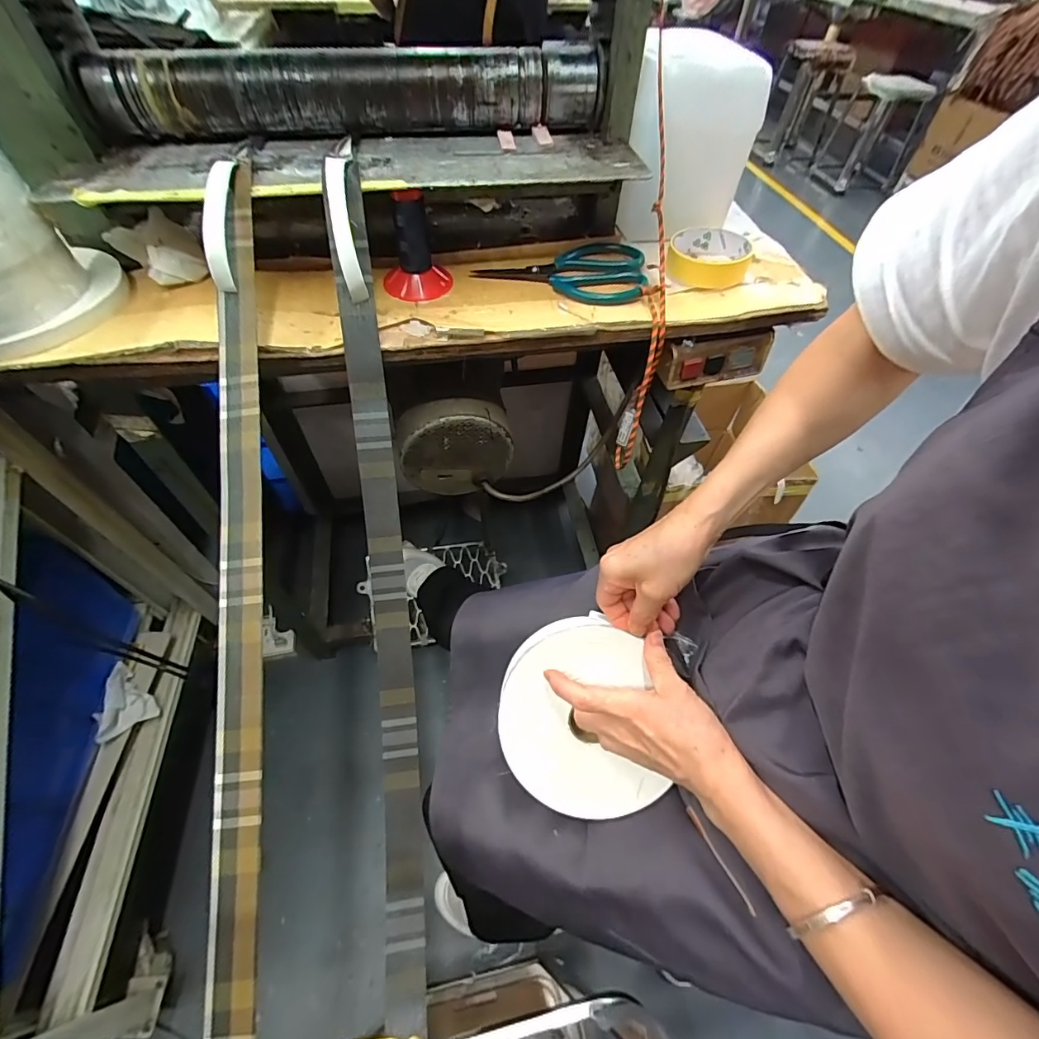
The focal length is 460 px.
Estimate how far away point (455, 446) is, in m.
0.552
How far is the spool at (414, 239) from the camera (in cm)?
44.5
